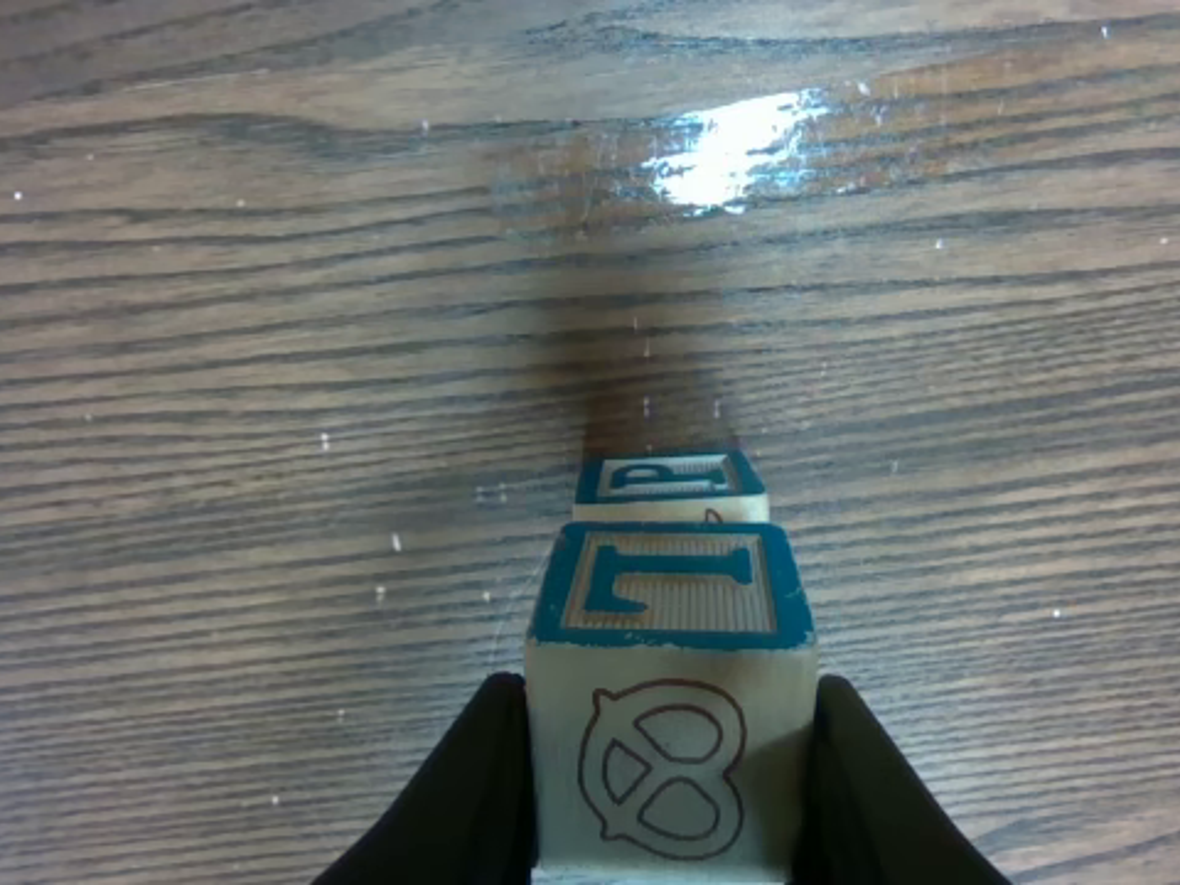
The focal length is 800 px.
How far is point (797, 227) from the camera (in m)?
0.141
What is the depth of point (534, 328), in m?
0.143
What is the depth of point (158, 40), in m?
0.131
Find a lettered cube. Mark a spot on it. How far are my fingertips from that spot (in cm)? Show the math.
Where the fingertips would meet: pixel (638, 727), depth ≈ 9.5 cm
Lettered cube: pixel (669, 647), depth ≈ 8.1 cm
Ahead = object depth − fingertip depth = 8.1 − 9.5 = -1.4 cm
Right of the fingertips ≈ 0.3 cm
Down from the fingertips ≈ -1.3 cm
Total distance = √(ahead² + right² + down²) = √((-1.4)² + 0.3² + (-1.3)²) = 1.9 cm
